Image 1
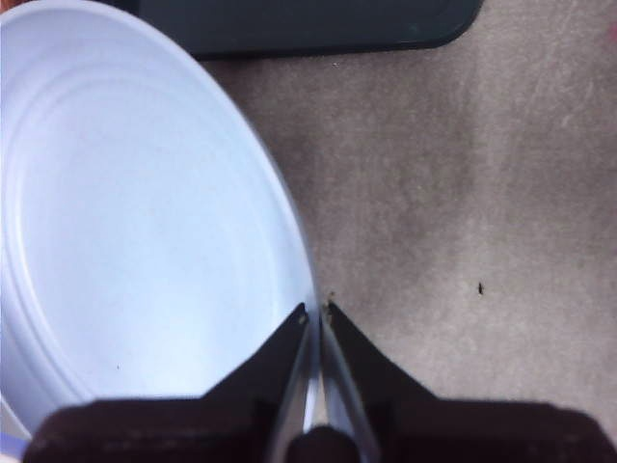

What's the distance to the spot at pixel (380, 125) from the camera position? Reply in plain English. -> From the viewpoint of this photo, the spot at pixel (380, 125) is 23.9 centimetres away.
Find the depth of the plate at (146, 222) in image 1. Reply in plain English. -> Looking through the camera, the plate at (146, 222) in image 1 is about 18.1 centimetres away.
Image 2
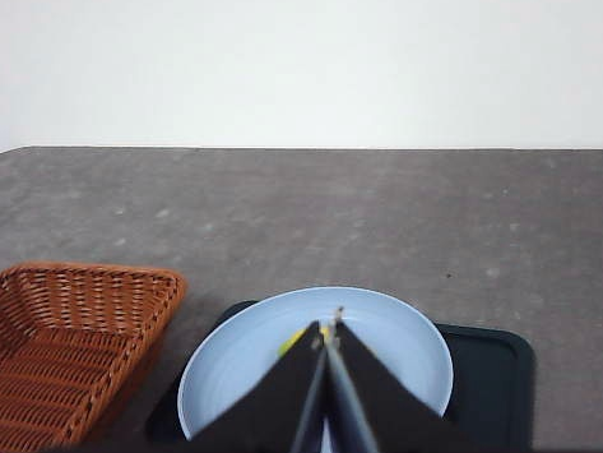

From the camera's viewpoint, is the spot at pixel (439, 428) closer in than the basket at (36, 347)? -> yes
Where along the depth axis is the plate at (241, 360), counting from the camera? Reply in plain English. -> From where the picture was taken, the plate at (241, 360) is about 45.8 centimetres away.
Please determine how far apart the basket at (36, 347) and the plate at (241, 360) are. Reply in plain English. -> The vector from the basket at (36, 347) to the plate at (241, 360) has a length of 19.5 centimetres.
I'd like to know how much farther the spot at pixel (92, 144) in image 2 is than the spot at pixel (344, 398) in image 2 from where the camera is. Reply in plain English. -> Seen from the camera, the spot at pixel (92, 144) in image 2 lies further off than the spot at pixel (344, 398) in image 2 by about 85.7 centimetres.
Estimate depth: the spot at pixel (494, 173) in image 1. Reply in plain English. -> Measured from the camera, the spot at pixel (494, 173) in image 1 is 21.8 centimetres away.
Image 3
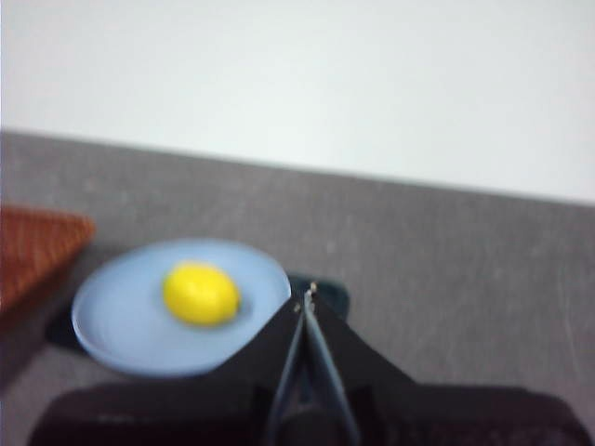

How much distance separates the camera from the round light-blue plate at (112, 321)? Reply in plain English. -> The round light-blue plate at (112, 321) has a depth from the camera of 39.3 centimetres.
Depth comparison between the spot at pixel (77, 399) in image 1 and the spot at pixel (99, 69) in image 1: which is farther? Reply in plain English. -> Checking the spot at pixel (77, 399) in image 1 against the spot at pixel (99, 69) in image 1, the farther from the camera turns out to be the spot at pixel (77, 399) in image 1.
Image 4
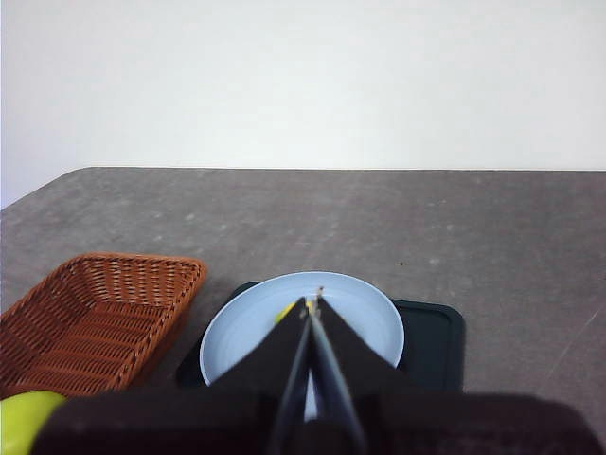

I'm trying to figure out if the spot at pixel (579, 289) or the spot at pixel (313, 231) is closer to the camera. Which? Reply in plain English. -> Out of the spot at pixel (579, 289) and the spot at pixel (313, 231), closest to the camera is the spot at pixel (579, 289).
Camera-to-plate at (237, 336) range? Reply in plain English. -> Judging by eye, the plate at (237, 336) is 44.3 centimetres from the camera.
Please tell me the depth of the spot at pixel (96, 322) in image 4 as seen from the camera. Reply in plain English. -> The estimated depth of the spot at pixel (96, 322) in image 4 from the camera is 49.9 centimetres.
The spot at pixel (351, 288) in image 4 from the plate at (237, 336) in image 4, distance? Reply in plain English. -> A straight line from the spot at pixel (351, 288) in image 4 to the plate at (237, 336) in image 4 would be 13.3 centimetres long.
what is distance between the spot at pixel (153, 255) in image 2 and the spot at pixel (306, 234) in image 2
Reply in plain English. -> distance from the spot at pixel (153, 255) in image 2 to the spot at pixel (306, 234) in image 2 is roughly 16.9 centimetres
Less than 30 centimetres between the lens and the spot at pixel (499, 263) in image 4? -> no
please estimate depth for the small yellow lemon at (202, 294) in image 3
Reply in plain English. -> Measured from the camera, the small yellow lemon at (202, 294) in image 3 is 37.4 centimetres away.
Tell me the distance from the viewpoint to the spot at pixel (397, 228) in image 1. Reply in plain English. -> Looking through the camera, the spot at pixel (397, 228) in image 1 is about 23.3 centimetres away.
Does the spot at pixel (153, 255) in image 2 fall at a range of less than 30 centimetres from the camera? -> no
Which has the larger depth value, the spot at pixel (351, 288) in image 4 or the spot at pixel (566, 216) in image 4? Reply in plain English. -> Comparing how far the spot at pixel (351, 288) in image 4 and the spot at pixel (566, 216) in image 4 are from the camera, the farther is the spot at pixel (566, 216) in image 4.
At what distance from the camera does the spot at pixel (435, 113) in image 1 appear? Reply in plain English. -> The camera is separated from the spot at pixel (435, 113) in image 1 by 22.9 centimetres.
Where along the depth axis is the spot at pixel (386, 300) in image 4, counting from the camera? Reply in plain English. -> From the lens, the spot at pixel (386, 300) in image 4 is about 43.8 centimetres away.
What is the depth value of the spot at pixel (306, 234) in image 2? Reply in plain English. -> Judging by eye, the spot at pixel (306, 234) in image 2 is 63.3 centimetres from the camera.
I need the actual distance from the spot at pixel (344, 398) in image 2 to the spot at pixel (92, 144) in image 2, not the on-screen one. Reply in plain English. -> The spot at pixel (344, 398) in image 2 and the spot at pixel (92, 144) in image 2 are 93.9 centimetres apart.
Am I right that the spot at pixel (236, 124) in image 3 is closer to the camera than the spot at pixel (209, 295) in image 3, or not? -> no
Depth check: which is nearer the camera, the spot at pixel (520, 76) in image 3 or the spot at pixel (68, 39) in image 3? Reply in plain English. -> Of the two, the spot at pixel (520, 76) in image 3 and the spot at pixel (68, 39) in image 3, the one nearest the camera is the spot at pixel (520, 76) in image 3.
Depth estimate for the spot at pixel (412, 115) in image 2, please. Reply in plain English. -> Looking through the camera, the spot at pixel (412, 115) in image 2 is about 75.7 centimetres away.
